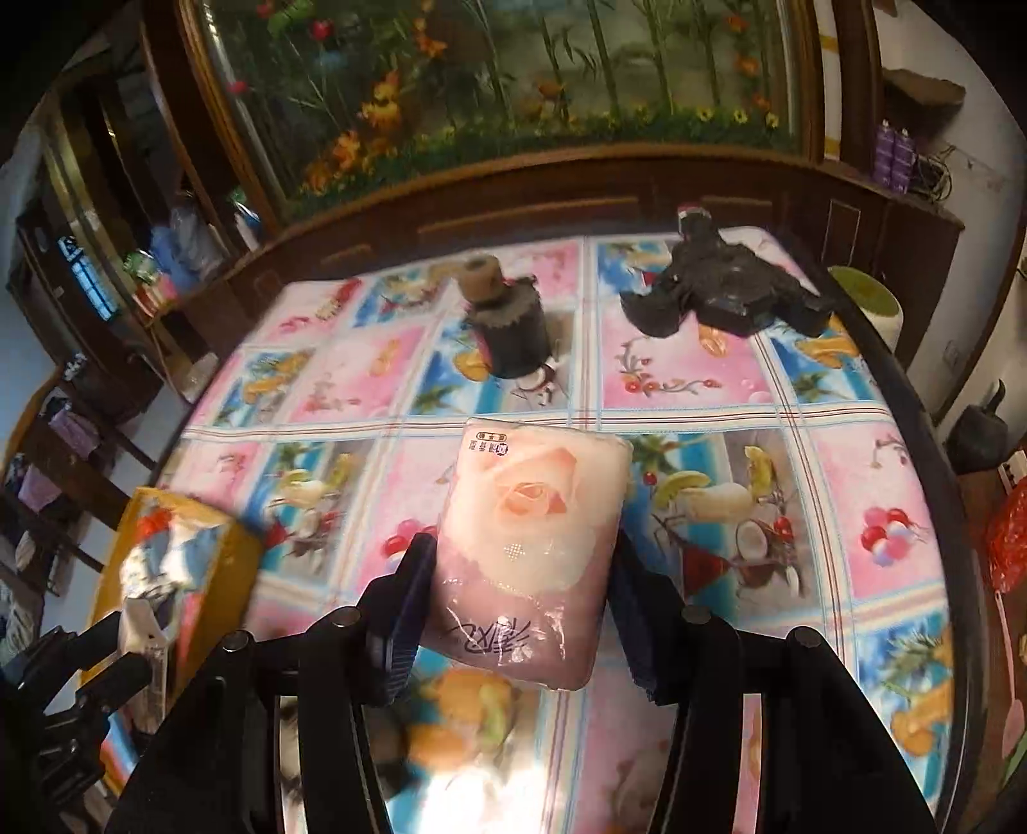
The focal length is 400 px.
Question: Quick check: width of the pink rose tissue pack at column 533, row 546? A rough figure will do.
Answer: Around 5 cm

